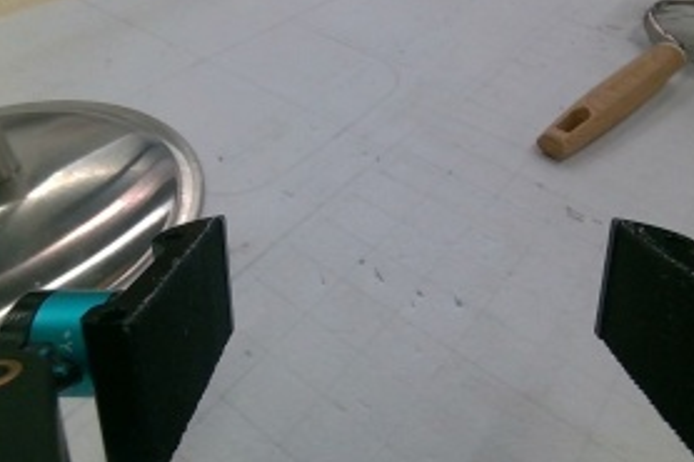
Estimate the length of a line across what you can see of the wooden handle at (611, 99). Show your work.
Physical span ≈ 2.0 cm
Opposite edges: (599, 83), (623, 115)
Span in the image = √((623 − 599)² + (115 − 83)²) = 40 px
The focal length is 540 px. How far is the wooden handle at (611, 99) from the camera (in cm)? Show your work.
Distance = focal length × physical span ÷ span in the image = 540 × 2.0 ÷ 40 = 27.0 cm
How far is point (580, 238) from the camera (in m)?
0.221
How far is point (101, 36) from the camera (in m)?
0.314
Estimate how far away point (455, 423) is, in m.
0.162
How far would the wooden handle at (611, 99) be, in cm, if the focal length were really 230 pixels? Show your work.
Distance = focal length × physical span ÷ span in the image = 230 × 2.0 ÷ 40 = 11.5 cm
